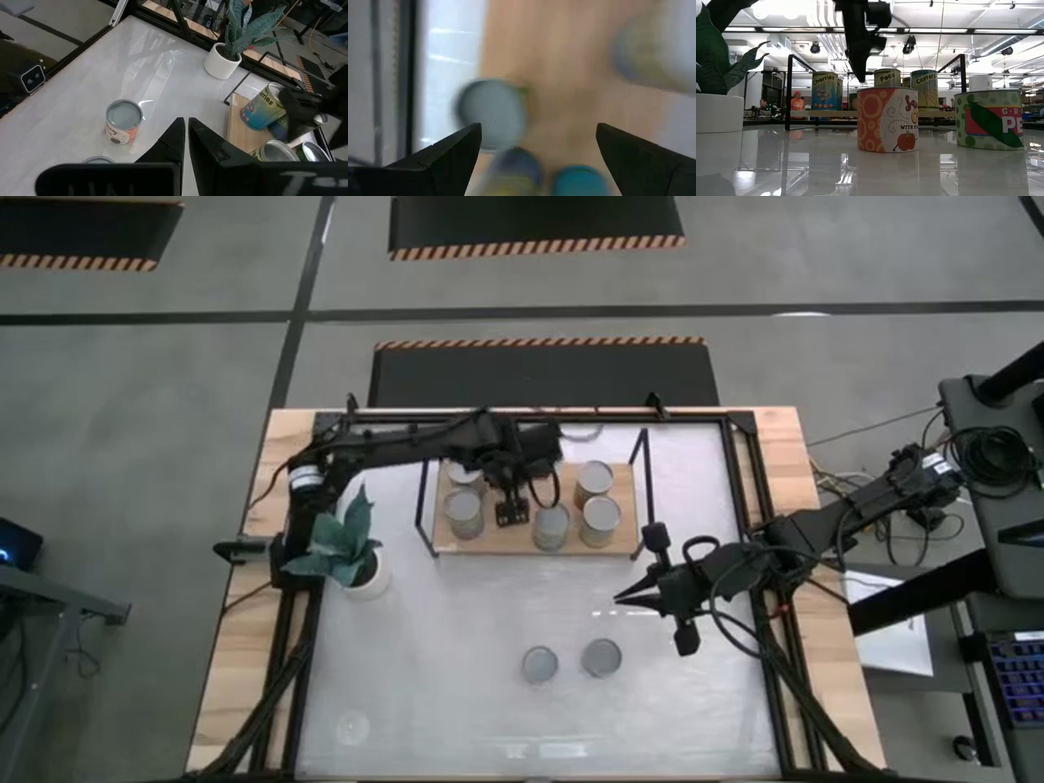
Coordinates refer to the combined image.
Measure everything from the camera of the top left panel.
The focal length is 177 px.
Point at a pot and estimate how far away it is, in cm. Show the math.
Position in the image: (223, 60)
Opposite edges: (209, 53), (234, 70)
Span in the image = √((234 − 209)² + (70 − 53)²) = 30 px
Physical span ≈ 9.4 cm
Depth = focal length × physical span / span in the image = 177 × 9.4 / 30 = 55.5 cm
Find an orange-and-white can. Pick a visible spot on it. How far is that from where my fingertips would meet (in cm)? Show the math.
Where the fingertips would meet: at (189, 128), depth ≈ 10.9 cm
Orange-and-white can: at (124, 121), depth ≈ 31.0 cm
Forward = object depth − fingertip depth = 31.0 − 10.9 = 20.1 cm
Right of the fingertips ≈ -9.4 cm
Down from the fingertips ≈ 2.2 cm
Distance = √(forward² + right² + down²) = √(20.1² + (-9.4)² + 2.2²) = 22.3 cm
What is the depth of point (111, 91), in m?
0.406
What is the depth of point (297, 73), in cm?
79.4
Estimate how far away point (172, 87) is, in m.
0.478
